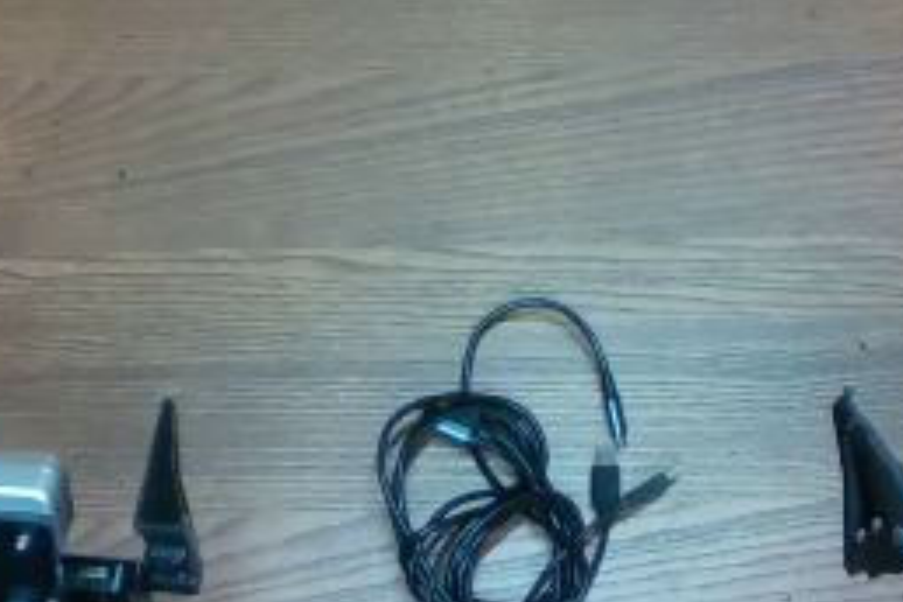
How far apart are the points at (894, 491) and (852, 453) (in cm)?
4.2
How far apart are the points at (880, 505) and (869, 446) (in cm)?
3.2
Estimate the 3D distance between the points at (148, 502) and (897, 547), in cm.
32.5
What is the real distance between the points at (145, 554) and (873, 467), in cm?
32.5
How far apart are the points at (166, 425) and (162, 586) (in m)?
0.076
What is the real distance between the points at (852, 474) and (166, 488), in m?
0.311
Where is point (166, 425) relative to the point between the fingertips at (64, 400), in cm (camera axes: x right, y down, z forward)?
5.2, 1.0, -1.8
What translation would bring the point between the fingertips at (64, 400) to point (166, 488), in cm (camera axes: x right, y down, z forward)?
5.7, 3.6, -4.8
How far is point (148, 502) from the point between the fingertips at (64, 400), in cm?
8.5
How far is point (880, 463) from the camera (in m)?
0.703
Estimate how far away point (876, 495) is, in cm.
69.2
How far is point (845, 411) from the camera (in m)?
0.726
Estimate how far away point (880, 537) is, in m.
0.682
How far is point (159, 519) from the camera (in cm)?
70.2
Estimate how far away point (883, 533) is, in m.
0.678
